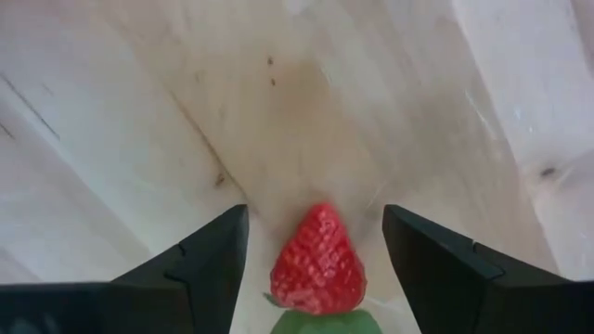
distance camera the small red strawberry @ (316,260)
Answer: ~10.0 centimeters
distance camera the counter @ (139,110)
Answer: ~9.9 centimeters
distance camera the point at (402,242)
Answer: ~9.2 centimeters
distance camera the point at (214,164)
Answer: ~10.6 centimeters
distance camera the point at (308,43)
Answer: ~9.4 centimeters
